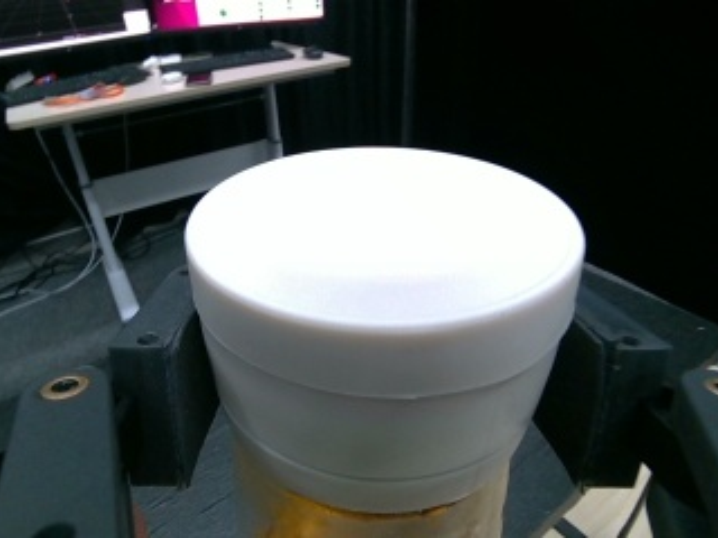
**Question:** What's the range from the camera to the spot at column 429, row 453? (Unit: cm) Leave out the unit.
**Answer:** 6.7

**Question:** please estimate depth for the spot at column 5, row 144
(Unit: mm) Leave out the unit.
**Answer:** 1614

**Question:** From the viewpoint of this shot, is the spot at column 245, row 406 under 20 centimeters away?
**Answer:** yes

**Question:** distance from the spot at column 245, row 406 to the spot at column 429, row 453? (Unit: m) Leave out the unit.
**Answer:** 0.027

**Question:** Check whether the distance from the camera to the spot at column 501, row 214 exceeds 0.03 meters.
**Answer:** yes

